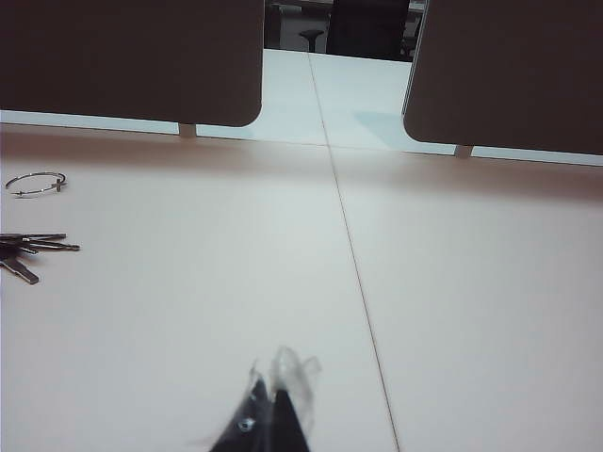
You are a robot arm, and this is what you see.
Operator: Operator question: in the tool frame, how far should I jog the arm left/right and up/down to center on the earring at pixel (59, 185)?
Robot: 25.8 centimetres left / 10.3 centimetres down
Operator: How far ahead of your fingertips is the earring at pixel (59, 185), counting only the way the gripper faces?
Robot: 35.2 centimetres
